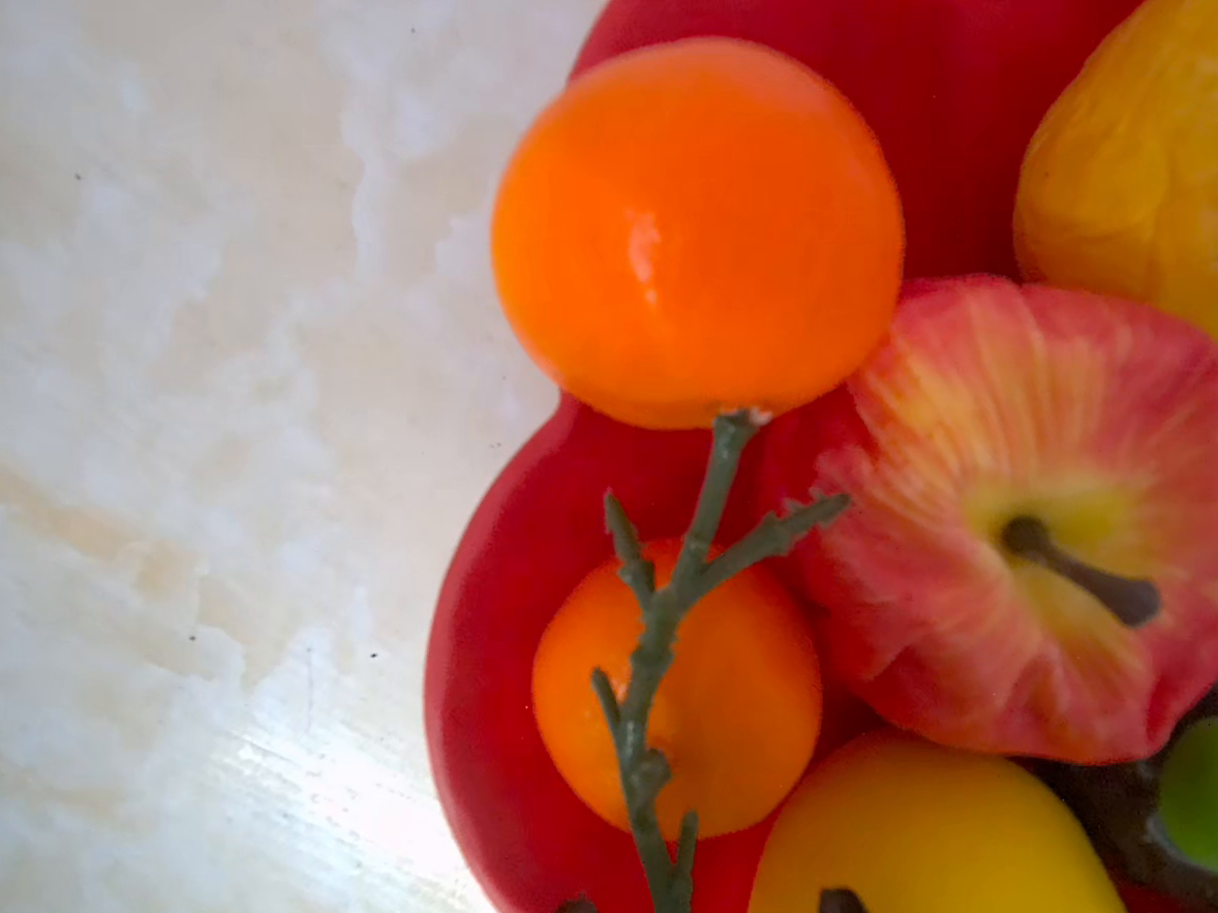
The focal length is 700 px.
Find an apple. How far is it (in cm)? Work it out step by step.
Location: (1027, 516)
Edges: (968, 748), (1046, 289)
Apparent size = sqrt((1046 - 968)**2 + (748 - 289)**2) = 466 px
Real size ~ 5.4 cm
Distance from the camera = focal length * real size / apparent size = 700 * 5.4 / 466 = 8.1 cm
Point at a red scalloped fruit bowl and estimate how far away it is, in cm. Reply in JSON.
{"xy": [490, 643], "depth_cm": 10.0}
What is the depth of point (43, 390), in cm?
13.3
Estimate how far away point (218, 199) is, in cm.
13.0
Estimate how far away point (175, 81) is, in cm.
12.7
